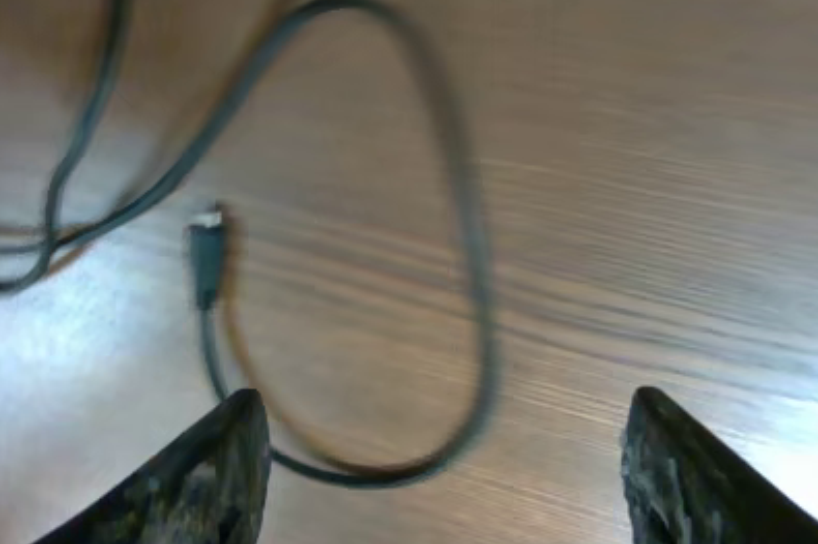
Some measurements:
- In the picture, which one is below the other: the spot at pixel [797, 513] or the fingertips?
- The spot at pixel [797, 513] appears below the fingertips in the picture.
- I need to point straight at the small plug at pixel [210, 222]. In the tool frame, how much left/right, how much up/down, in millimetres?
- Go 104 millimetres to the left and 63 millimetres down.
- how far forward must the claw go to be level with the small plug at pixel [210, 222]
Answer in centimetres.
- Around 19.4 centimetres forward.
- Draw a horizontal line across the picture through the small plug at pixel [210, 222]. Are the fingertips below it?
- Yes.
